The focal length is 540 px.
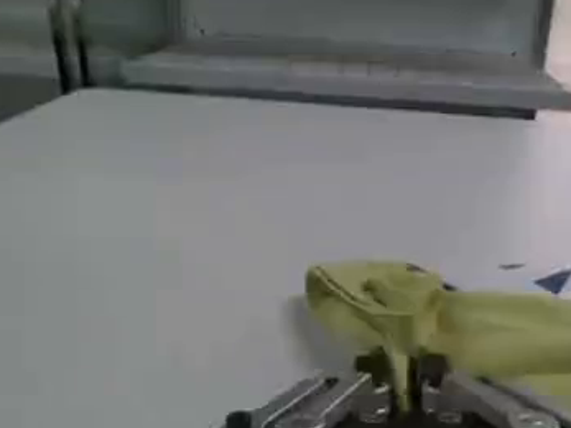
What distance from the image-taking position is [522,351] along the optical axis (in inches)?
8.29

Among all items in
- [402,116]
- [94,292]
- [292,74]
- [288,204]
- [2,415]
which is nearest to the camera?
[2,415]

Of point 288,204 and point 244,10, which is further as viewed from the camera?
point 244,10

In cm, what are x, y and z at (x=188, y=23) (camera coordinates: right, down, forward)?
(-23.0, -46.2, 137.3)

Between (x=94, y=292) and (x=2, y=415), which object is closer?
(x=2, y=415)

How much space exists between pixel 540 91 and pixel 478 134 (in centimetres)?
57.7

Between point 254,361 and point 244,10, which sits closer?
point 254,361

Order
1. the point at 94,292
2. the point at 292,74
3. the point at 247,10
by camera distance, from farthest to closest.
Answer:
the point at 247,10
the point at 292,74
the point at 94,292

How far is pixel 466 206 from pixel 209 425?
24.3 cm

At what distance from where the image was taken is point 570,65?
130.8 cm

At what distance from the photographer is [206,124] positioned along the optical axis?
534mm

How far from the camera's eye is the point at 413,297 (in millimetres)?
239

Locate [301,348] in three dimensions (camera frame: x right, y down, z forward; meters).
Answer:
(0.008, 0.059, 0.239)

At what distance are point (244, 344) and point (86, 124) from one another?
35.2 cm

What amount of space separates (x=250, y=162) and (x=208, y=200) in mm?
78

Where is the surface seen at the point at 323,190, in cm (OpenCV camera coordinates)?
(2.8, -1.7, 39.4)

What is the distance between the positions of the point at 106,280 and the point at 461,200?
240 mm

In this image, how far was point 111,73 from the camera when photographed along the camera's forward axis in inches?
41.92

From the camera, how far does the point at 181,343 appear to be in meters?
0.24

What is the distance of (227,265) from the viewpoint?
30.0 cm

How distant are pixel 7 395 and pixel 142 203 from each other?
17.1 centimetres

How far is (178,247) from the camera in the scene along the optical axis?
0.32m

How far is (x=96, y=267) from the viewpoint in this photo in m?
0.30
